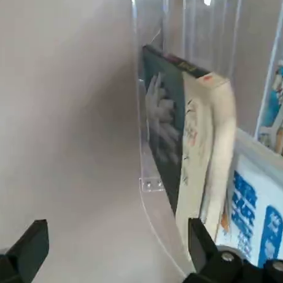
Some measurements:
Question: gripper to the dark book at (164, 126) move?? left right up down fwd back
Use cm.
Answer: 4.4 centimeters right / 5.2 centimeters up / 12.0 centimeters forward

